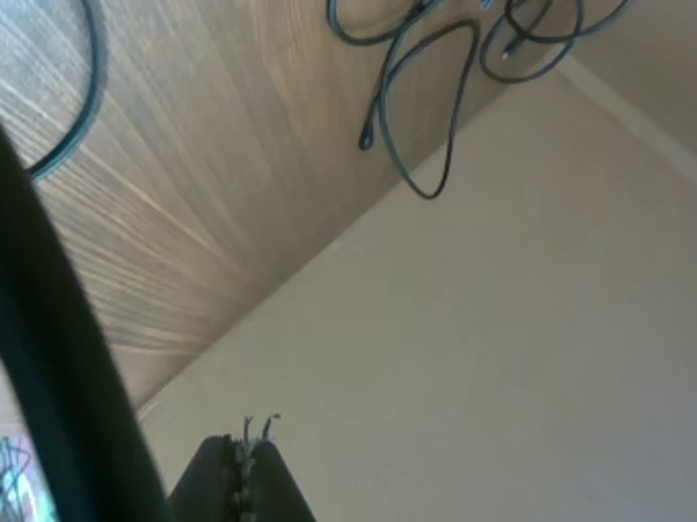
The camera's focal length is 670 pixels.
(1) How far away does the spot at (242,213) sit from the point where this was shot? I need it in centimeters. Just the number.
Solution: 59.4
(2) Which sits closer to the camera, the spot at (249,451) or the spot at (550,383), in this frame?
Solution: spot at (249,451)
(3) How far off is the spot at (527,129) from whoever took this picture? I need it in centimeters. Just the number.
Solution: 88.3
